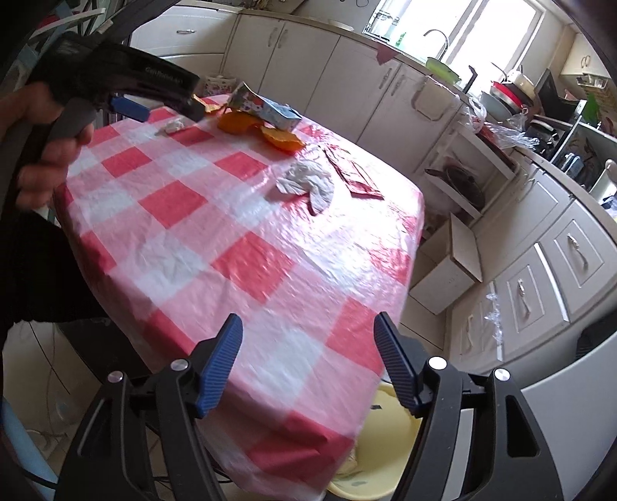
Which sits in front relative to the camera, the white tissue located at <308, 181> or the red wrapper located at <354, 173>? The white tissue.
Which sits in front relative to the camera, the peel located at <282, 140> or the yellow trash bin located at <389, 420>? The peel.
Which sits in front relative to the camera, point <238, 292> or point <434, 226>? Point <238, 292>.
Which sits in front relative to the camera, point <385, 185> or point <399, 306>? Point <399, 306>.
